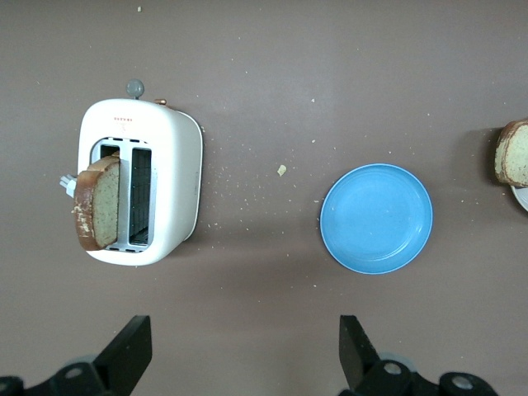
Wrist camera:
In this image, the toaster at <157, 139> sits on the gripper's left.
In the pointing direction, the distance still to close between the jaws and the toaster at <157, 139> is 251 millimeters.
